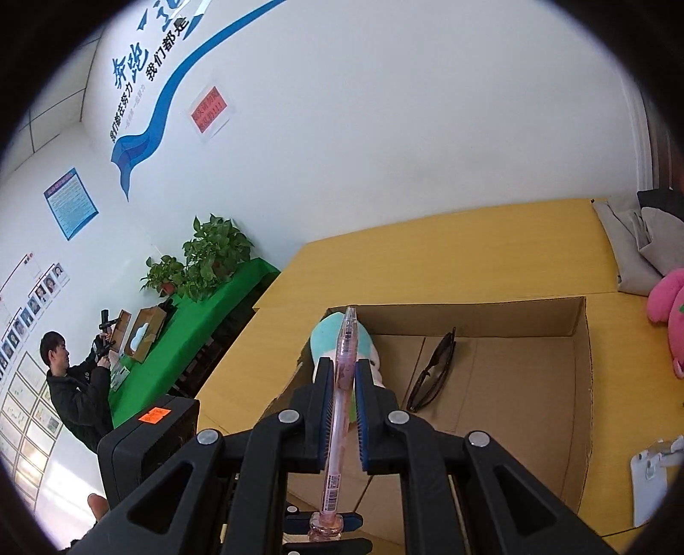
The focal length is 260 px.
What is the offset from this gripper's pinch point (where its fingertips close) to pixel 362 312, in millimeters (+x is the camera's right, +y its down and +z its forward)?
(34, -6, 330)

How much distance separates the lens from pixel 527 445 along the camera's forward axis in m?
0.219

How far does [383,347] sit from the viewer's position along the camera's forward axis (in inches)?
18.12

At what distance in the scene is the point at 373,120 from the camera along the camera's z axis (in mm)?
595

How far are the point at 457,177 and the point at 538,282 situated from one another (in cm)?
38.4

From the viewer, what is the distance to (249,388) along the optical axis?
1.842ft

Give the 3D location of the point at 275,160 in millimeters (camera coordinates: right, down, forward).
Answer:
(-243, -484, 823)

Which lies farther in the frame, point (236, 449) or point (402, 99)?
point (402, 99)

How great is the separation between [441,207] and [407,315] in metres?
0.458

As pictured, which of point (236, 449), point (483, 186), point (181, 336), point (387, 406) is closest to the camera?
point (236, 449)

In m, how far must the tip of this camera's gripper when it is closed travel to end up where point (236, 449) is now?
0.075

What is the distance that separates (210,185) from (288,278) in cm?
65.0

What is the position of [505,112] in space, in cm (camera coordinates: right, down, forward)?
(39.5, -44.5, 42.2)

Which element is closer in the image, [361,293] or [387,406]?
[387,406]

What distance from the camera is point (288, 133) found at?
2.378 ft

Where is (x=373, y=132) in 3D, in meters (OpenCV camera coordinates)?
(0.087, -0.459, 0.623)

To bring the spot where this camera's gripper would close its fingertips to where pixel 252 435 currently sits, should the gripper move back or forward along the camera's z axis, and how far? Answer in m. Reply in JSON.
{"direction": "back", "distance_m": 0.066}

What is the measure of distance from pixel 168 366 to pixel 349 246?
0.892 metres

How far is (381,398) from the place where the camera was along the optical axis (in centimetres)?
8.8

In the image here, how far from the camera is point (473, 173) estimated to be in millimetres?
587

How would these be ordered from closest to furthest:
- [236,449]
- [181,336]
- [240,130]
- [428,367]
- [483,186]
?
[236,449]
[428,367]
[483,186]
[240,130]
[181,336]

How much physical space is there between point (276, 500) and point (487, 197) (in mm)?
779

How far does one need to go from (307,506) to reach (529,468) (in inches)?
11.93

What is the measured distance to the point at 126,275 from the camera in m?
1.652

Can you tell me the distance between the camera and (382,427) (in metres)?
0.072

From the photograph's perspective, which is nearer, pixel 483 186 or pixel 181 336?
pixel 483 186

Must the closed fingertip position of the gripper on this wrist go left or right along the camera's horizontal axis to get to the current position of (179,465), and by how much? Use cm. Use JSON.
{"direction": "left", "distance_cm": 4.3}
